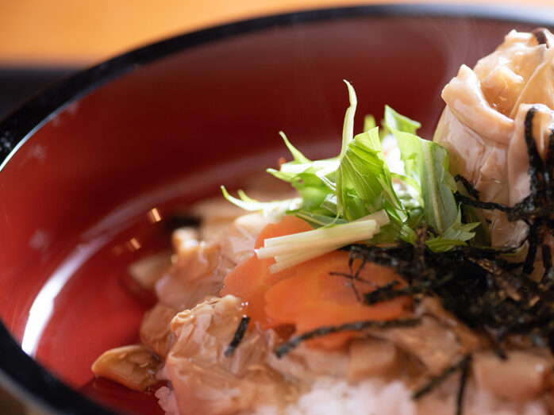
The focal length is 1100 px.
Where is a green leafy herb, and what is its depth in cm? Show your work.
Pixel: (378, 181)
Edges: (269, 169), (476, 223)
Span in pixels = sqrt((476 - 269)**2 + (223 - 169)**2) = 214 px
Real span ~ 4.0 cm
Distance from the camera = focal length * real span / span in pixels = 1100 * 4.0 / 214 = 20.6 cm
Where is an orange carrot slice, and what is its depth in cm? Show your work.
Pixel: (311, 291)
Edges: (227, 276), (409, 307)
Span in pixels = sqrt((409 - 227)**2 + (307 - 276)**2) = 185 px
Real span ~ 3.3 cm
Distance from the camera = focal length * real span / span in pixels = 1100 * 3.3 / 185 = 19.6 cm
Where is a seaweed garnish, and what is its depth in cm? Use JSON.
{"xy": [501, 282], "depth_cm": 18.8}
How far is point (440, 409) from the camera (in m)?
0.18
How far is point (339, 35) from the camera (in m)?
0.26
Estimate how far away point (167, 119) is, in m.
0.26
